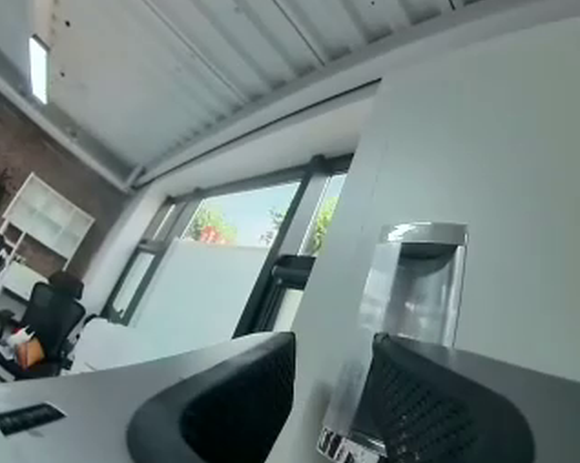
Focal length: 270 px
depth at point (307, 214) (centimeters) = 141.9
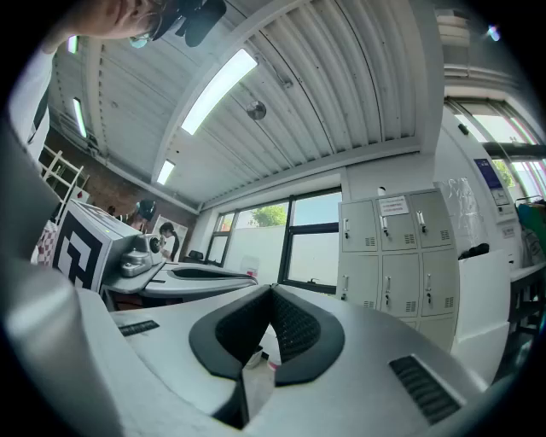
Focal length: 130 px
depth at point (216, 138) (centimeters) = 176.6
